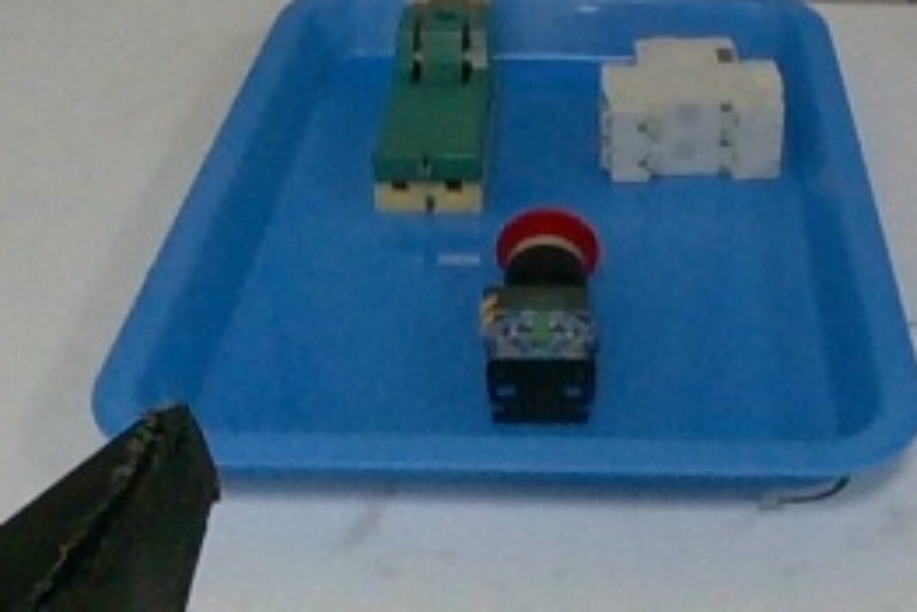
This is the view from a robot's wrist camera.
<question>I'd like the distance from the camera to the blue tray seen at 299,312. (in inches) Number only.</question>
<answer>20.4</answer>
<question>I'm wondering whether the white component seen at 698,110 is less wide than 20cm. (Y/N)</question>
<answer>Y</answer>
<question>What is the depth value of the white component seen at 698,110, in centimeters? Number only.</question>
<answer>58.3</answer>
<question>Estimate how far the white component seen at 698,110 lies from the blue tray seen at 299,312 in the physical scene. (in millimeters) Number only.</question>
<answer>181</answer>
